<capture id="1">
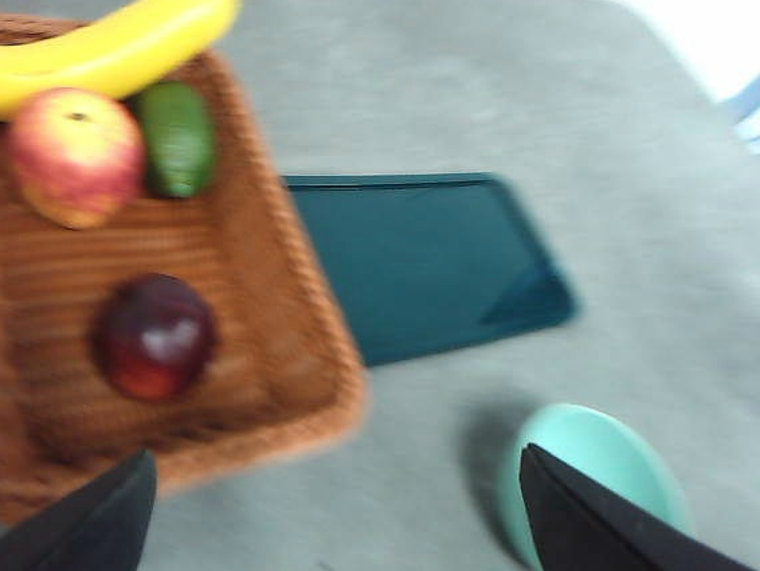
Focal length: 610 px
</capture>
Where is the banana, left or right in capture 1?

Left.

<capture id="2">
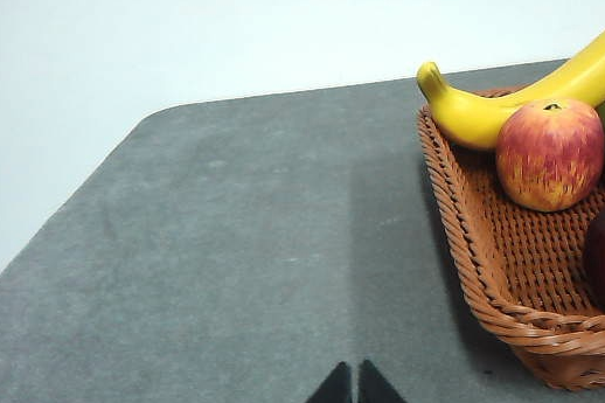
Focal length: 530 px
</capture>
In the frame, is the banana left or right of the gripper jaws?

Right.

